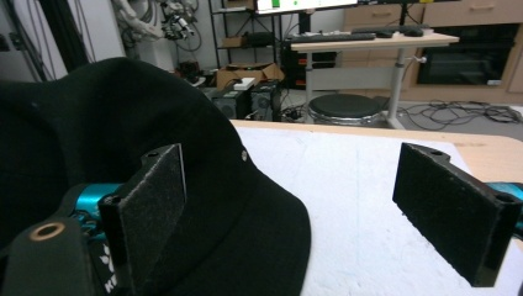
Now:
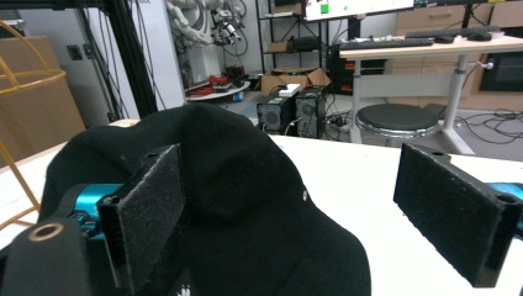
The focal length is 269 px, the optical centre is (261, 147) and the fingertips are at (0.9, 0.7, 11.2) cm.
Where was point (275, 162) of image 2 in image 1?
[211, 118]
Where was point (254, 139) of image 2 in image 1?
[186, 94]
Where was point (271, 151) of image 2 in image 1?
[206, 106]
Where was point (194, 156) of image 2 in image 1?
[122, 110]
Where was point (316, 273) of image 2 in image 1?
[257, 228]
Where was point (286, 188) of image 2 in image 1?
[224, 146]
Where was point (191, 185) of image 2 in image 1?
[120, 140]
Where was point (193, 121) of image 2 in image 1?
[119, 73]
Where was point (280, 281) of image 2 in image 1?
[220, 236]
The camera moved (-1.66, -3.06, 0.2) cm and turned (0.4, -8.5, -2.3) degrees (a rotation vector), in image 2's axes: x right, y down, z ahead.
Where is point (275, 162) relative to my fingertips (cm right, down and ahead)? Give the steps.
In image 1: (211, 118)
Lens distortion: small
Without the rotation = (211, 118) rotated by (-0.4, 8.5, 2.3) degrees = (253, 119)
Disparity in y = 119 - 162 = -43 px
Pixels from centre = 119 - 147 = -28 px
Depth = (focal length × move down - pixels from centre × move ahead) / disparity = (269 × (-3.06) - (-28) × 0.2) / (-43) = (-823.14 - (-5.6)) / (-43) = -817.54 / (-43) = 19.0 cm
Right of the camera = (x - centre x) × depth / focal length = (275 - 261) × 19.0 / 269 = 1.0 cm
Down from the camera = (y - centre y) × depth / focal length = (162 - 147) × 19.0 / 269 = 1.1 cm
From the fingertips = (right, down, depth) - fingertips = (1.0, 1.1, 19.0) - (0.9, 0.7, 11.2) = (0.1, 0.4, 7.8) cm
If I closed now, would that point be between the fingertips? no
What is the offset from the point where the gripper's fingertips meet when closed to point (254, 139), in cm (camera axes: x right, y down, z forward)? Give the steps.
In image 1: (186, 94)
Lens distortion: small
Without the rotation = (186, 94) rotated by (-0.4, 8.5, 2.3) degrees = (230, 95)
Disparity in y = 95 - 139 = -44 px
Pixels from centre = 95 - 147 = -52 px
Depth = (focal length × move down - pixels from centre × move ahead) / disparity = (269 × (-3.06) - (-52) × 0.2) / (-44) = (-823.14 - (-10.4)) / (-44) = -812.74 / (-44) = 18.5 cm
Right of the camera = (x - centre x) × depth / focal length = (254 - 261) × 18.5 / 269 = -0.5 cm
Down from the camera = (y - centre y) × depth / focal length = (139 - 147) × 18.5 / 269 = -0.6 cm
From the fingertips = (right, down, depth) - fingertips = (-0.5, -0.6, 18.5) - (0.9, 0.7, 11.2) = (-1.4, -1.3, 7.3) cm
If I closed now, would that point be between the fingertips? no
